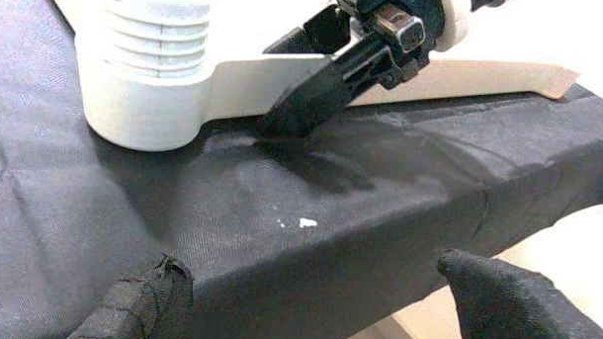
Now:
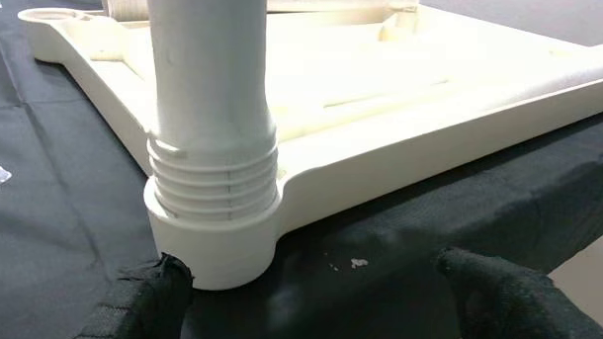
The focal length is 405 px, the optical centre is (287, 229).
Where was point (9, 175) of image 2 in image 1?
out of view
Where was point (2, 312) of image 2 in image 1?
out of view
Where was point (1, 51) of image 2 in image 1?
out of view
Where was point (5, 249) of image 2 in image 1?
out of view
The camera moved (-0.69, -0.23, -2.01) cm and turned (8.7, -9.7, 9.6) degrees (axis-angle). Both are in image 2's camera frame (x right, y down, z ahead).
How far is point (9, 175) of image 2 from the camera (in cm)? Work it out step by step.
Match in image 1: out of view, so can't triangulate
Depth by eye ≈ 22.7 cm
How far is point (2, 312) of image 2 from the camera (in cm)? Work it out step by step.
Match in image 1: out of view, so can't triangulate
Depth by eye ≈ 15.2 cm
